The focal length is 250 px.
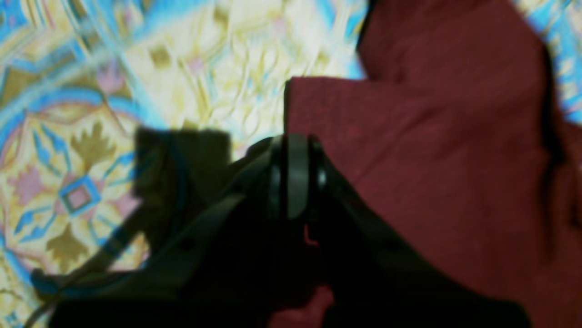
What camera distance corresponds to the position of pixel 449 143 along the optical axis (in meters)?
0.132

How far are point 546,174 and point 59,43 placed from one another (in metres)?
0.270

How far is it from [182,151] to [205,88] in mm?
31

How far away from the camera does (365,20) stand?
0.130m

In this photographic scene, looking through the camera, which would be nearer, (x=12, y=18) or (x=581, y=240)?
(x=12, y=18)

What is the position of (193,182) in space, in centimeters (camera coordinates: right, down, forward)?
(-4.7, 0.8, 11.4)

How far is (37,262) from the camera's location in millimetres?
103

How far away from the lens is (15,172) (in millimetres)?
100

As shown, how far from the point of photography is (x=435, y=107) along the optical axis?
134mm

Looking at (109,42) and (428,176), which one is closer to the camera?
(109,42)

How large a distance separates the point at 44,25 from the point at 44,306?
0.390ft

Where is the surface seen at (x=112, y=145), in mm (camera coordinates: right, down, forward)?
(-80, -9, 107)

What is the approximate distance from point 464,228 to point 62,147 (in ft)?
0.666

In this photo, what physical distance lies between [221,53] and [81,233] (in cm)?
10.1

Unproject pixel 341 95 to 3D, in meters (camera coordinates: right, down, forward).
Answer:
(0.023, -0.035, 0.124)

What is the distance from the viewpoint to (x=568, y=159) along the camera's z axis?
152 millimetres

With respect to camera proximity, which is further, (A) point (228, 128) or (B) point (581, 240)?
(B) point (581, 240)

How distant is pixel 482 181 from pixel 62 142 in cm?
21.5

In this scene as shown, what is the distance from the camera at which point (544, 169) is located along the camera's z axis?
0.155 meters

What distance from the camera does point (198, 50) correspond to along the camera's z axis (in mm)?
113

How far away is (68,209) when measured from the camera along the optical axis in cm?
10.4
